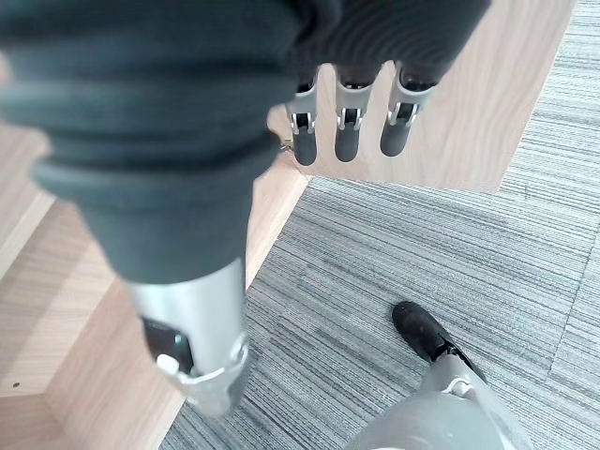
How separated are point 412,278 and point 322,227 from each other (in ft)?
0.728

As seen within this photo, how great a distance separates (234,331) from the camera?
8.8 cm

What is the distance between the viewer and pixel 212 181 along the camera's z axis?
60mm

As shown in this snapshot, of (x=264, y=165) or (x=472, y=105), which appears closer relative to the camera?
(x=264, y=165)

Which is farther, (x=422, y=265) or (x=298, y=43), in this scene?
(x=422, y=265)

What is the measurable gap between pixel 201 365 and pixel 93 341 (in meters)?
0.594

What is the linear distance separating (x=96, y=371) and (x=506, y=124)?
0.749 metres

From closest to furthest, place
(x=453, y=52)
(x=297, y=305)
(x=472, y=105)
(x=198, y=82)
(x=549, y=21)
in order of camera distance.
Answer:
(x=198, y=82), (x=453, y=52), (x=549, y=21), (x=472, y=105), (x=297, y=305)

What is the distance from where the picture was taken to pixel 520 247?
0.541 m

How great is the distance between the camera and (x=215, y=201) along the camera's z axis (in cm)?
6.3

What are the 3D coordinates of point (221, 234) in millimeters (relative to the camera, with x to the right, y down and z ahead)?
(-15, -1, 69)

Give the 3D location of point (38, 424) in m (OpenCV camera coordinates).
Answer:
(-0.404, 0.300, 0.482)

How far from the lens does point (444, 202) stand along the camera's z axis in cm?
61.7

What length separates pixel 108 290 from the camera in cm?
58.7

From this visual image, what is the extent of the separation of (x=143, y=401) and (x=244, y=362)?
50.3 centimetres

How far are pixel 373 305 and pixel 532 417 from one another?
28.7cm

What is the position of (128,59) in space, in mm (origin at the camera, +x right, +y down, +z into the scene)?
(-24, -27, 45)

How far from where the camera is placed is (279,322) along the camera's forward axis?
644mm

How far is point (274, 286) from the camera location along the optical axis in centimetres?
68.0

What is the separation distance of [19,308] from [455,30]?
62.1 cm

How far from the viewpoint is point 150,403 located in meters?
0.490

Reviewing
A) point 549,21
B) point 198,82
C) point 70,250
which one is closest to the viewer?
point 198,82

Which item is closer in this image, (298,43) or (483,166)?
(298,43)
